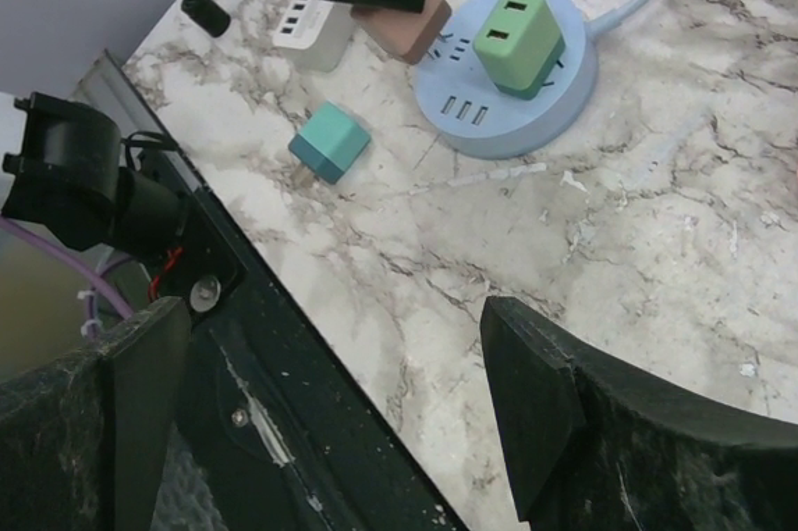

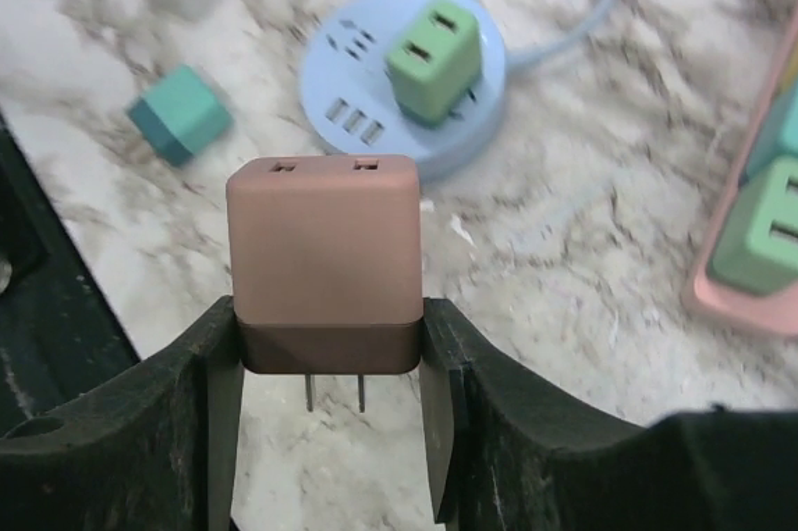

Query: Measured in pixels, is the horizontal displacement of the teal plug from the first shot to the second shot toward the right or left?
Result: left
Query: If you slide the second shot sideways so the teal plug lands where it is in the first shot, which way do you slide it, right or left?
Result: right
